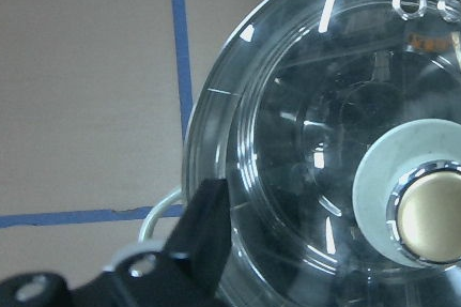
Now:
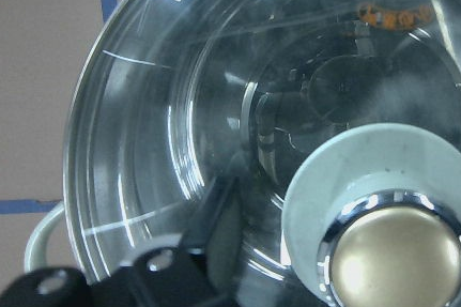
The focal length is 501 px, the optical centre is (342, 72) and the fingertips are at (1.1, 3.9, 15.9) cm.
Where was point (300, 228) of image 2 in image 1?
[367, 198]
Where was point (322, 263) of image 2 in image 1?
[389, 220]
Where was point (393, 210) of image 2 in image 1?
[437, 175]
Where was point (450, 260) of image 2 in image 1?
out of view
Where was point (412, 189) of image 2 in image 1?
[450, 160]
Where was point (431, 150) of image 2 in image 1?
out of view
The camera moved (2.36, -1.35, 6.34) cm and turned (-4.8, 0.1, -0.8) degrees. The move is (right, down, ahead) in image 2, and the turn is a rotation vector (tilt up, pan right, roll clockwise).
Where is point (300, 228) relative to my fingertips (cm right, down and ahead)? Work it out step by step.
Same point in image 1: (367, 198)
Lens distortion: small
With the camera's turn undone = (367, 198) rotated by (4.8, -0.1, 0.8) degrees = (364, 155)
Shift in y = 155 - 228 = -73 px
Pixels from centre = 155 - 72 = 83 px
Depth = (focal length * move down - pixels from centre * move ahead) / shift = (501 * (-1.35) - 83 * 6.34) / (-73) = (-676.35 - 526.22) / (-73) = -1202.57 / (-73) = 16.5 cm
Right of the camera = (x - centre x) * depth / focal length = (300 - 342) * 16.5 / 501 = -1.4 cm
Down from the camera = (y - centre y) * depth / focal length = (228 - 72) * 16.5 / 501 = 5.1 cm
Offset = (right, down, depth) - fingertips = (-1.4, 5.1, 16.5) - (1.1, 3.9, 15.9) = (-2.5, 1.2, 0.6) cm
Between the fingers? maybe
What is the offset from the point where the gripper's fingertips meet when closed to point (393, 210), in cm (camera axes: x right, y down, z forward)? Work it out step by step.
Same point in image 1: (437, 175)
Lens distortion: small
With the camera's turn undone = (437, 175) rotated by (4.8, -0.1, 0.8) degrees = (434, 133)
Shift in y = 133 - 210 = -77 px
Pixels from centre = 133 - 72 = 61 px
Depth = (focal length * move down - pixels from centre * move ahead) / shift = (501 * (-1.35) - 61 * 6.34) / (-77) = (-676.35 - 386.74) / (-77) = -1063.09 / (-77) = 13.8 cm
Right of the camera = (x - centre x) * depth / focal length = (393 - 342) * 13.8 / 501 = 1.4 cm
Down from the camera = (y - centre y) * depth / focal length = (210 - 72) * 13.8 / 501 = 3.8 cm
Offset = (right, down, depth) - fingertips = (1.4, 3.8, 13.8) - (1.1, 3.9, 15.9) = (0.3, -0.1, -2.1) cm
Between the fingers? yes
